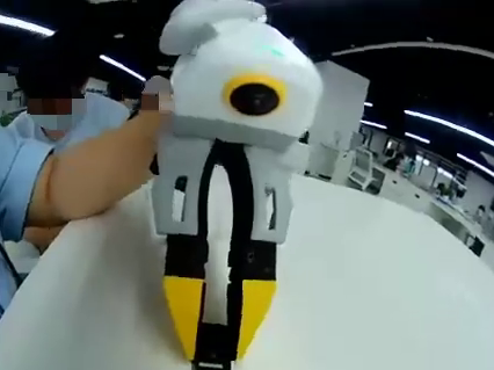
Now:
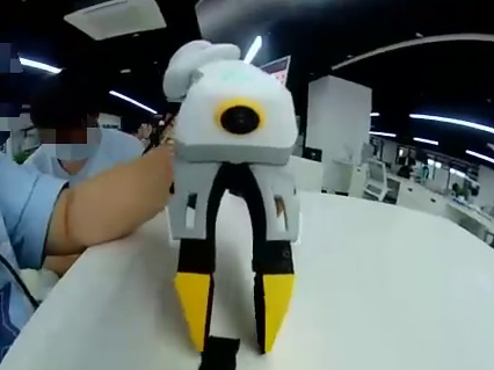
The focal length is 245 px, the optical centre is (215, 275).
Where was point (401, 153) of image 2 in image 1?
[390, 145]
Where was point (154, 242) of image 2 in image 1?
[135, 220]
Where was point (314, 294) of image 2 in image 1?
[295, 286]
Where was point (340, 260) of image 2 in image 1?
[322, 252]
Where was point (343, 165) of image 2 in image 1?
[330, 149]
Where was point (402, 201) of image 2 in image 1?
[386, 192]
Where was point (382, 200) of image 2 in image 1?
[365, 188]
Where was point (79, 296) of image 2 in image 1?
[58, 277]
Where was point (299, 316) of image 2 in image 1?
[280, 309]
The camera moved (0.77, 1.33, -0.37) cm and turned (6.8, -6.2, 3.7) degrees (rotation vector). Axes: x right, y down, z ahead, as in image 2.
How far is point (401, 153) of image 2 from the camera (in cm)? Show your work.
Same point in image 1: (390, 145)
Lens distortion: too large to triangulate
Estimated depth ≈ 347.7 cm
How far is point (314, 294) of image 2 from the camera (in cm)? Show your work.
Same point in image 1: (295, 286)
Lens distortion: too large to triangulate
Estimated depth ≈ 20.9 cm
